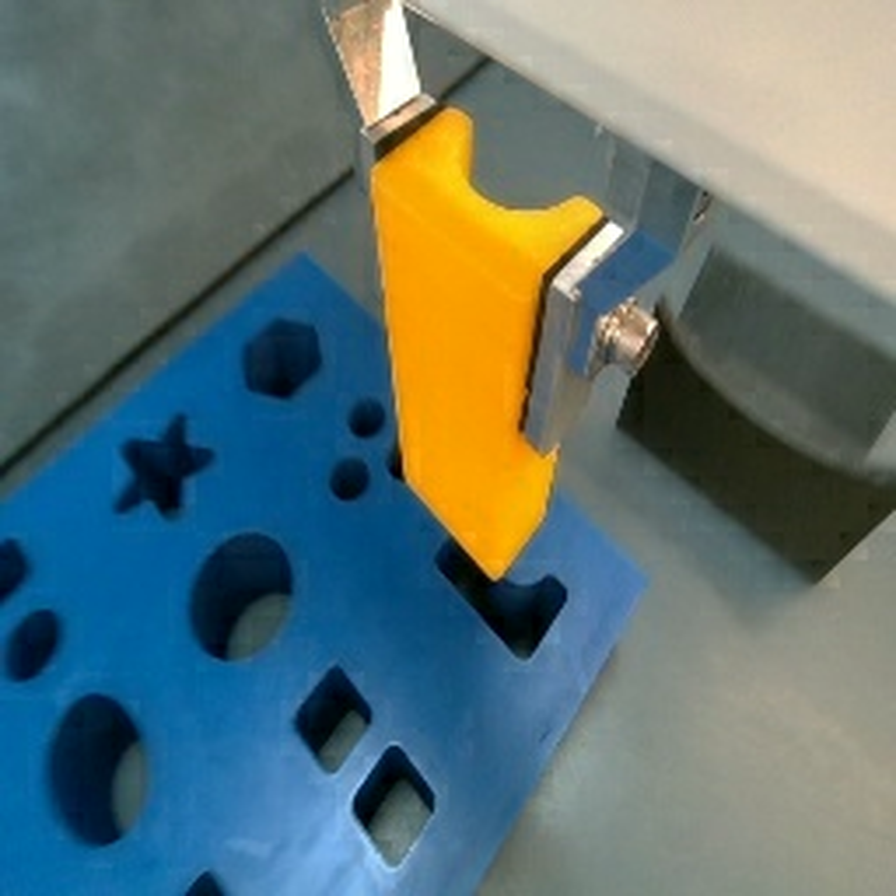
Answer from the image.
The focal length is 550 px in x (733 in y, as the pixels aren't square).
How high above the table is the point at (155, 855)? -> Its height is 1.9 in.
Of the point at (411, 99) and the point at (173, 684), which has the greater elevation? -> The point at (411, 99) is higher.
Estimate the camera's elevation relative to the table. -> It's 10.0 in up.
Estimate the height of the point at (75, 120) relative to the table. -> Its height is 3.1 in.
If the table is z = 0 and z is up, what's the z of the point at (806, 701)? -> It's 0.0 in up.
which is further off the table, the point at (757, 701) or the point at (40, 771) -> The point at (40, 771) is higher.
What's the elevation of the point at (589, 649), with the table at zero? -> Its height is 1.9 in.
